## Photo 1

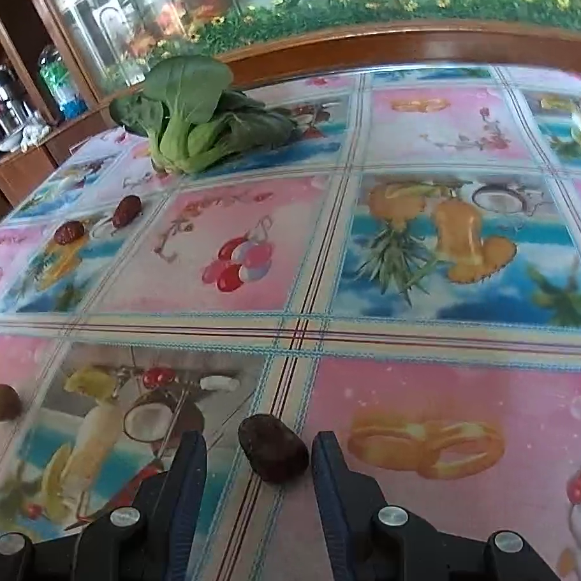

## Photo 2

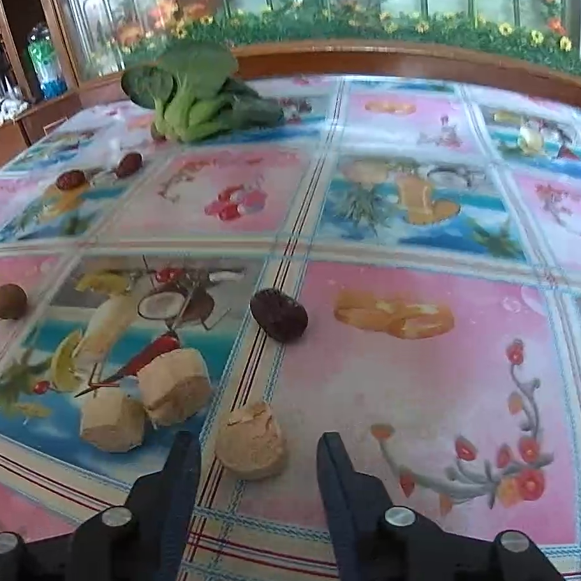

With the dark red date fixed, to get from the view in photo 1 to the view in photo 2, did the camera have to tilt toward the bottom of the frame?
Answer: yes
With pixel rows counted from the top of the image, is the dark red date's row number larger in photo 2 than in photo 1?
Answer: no
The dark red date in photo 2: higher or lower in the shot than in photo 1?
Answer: higher
